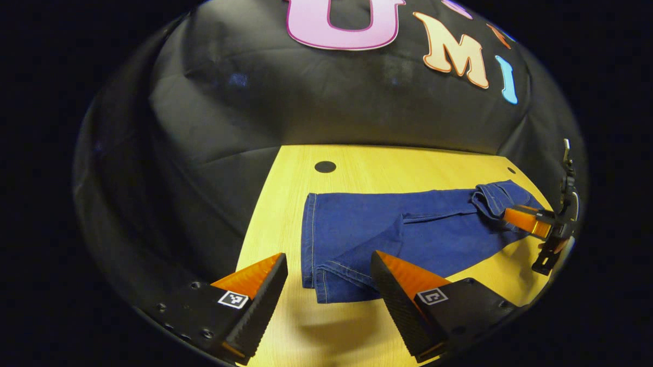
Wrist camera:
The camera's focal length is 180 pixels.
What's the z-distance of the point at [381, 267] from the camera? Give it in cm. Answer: 11.6 cm
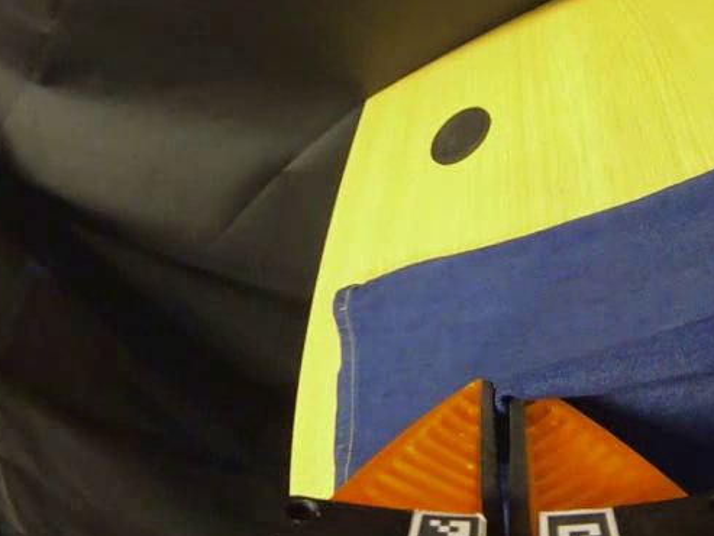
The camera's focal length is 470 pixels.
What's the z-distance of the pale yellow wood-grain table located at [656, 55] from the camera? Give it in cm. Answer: 21.8 cm
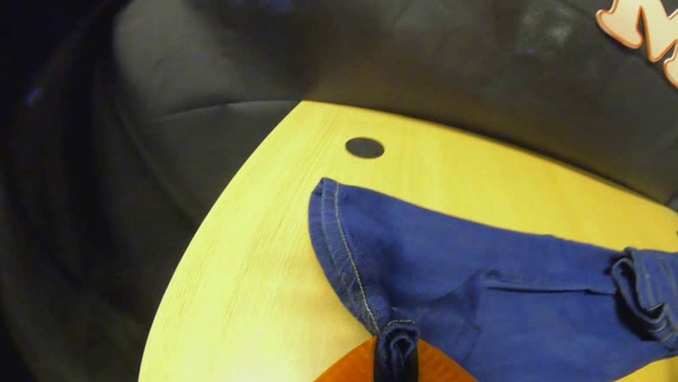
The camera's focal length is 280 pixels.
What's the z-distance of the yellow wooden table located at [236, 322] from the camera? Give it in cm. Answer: 19.0 cm
